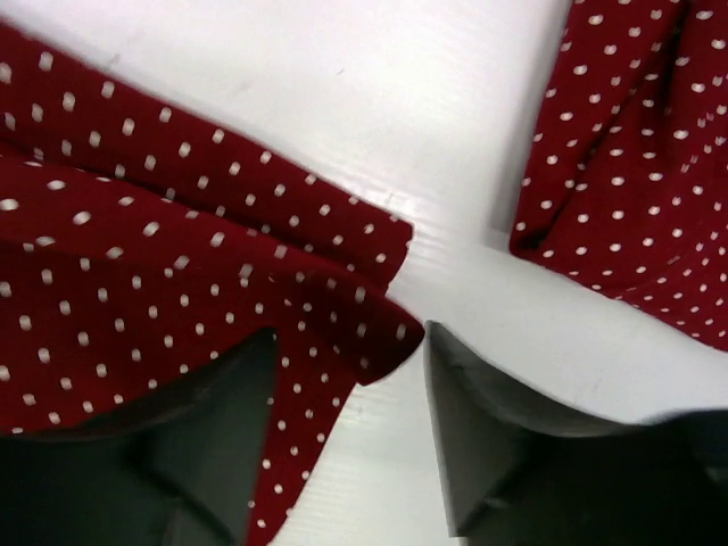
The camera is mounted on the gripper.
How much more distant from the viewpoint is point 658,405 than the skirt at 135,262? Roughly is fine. About 4 inches.
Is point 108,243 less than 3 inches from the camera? No.
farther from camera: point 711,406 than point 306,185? Yes.
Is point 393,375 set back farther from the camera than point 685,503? Yes.
